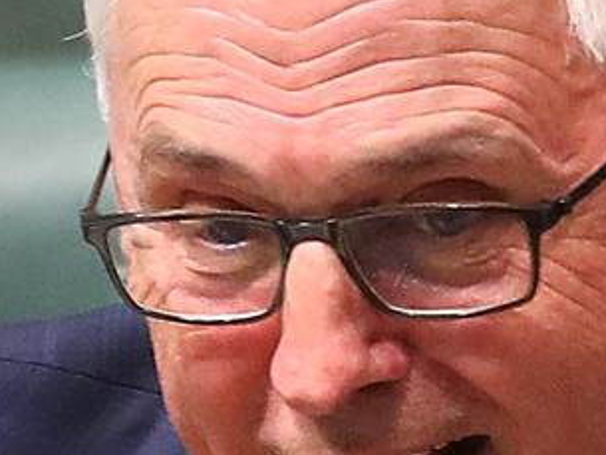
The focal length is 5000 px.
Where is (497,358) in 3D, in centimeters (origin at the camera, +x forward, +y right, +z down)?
(233, 9, 6)

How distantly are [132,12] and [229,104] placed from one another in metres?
0.13

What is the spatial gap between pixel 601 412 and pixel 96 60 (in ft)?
1.07

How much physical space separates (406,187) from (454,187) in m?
0.03

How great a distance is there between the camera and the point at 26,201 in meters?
4.07

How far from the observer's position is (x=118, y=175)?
2.51 metres

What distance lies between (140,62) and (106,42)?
0.25 feet

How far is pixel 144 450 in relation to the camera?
2976mm

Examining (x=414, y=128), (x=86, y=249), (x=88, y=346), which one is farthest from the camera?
(x=86, y=249)

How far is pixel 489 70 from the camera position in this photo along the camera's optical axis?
7.45 ft

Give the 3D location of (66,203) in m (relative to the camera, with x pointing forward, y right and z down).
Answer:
(4.05, -0.19, -0.02)

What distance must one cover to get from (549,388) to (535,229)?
0.09 metres

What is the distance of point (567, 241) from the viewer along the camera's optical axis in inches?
92.2

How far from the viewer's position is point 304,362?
7.50ft

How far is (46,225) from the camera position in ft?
13.3

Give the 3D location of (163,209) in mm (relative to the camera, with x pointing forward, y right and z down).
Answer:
(2418, -67, -9)

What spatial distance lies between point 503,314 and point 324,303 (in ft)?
0.31

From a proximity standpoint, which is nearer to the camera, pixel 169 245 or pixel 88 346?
pixel 169 245

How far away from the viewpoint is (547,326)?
7.70ft

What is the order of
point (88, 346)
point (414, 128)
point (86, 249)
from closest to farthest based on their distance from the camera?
point (414, 128)
point (88, 346)
point (86, 249)

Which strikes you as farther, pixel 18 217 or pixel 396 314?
pixel 18 217

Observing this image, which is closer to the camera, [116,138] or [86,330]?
[116,138]

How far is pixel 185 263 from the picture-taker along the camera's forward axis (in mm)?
2421
